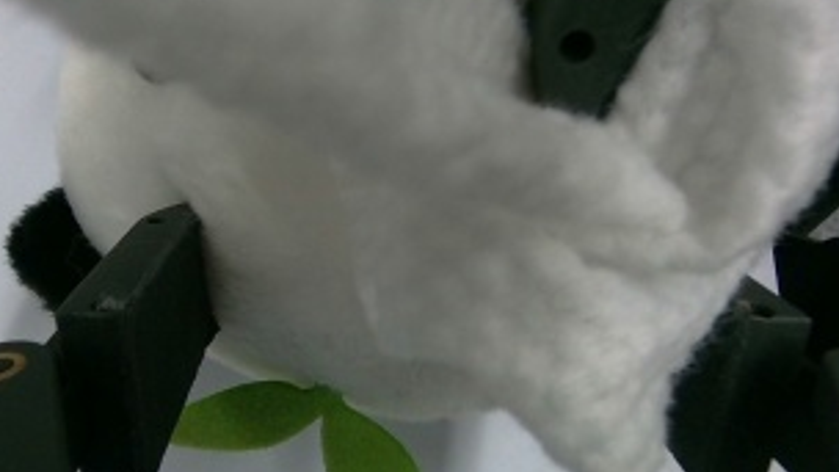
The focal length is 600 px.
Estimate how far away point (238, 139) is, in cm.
8.2
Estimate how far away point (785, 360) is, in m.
0.068
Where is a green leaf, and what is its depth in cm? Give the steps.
Pixel: (258, 415)
Edge pixels: (247, 385), (247, 448)
Apparent span = 448 - 385 = 63 px
True span ≈ 1.1 cm
Depth = focal length * true span / apparent span = 600 * 1.1 / 63 = 10.5 cm
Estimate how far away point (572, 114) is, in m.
0.060
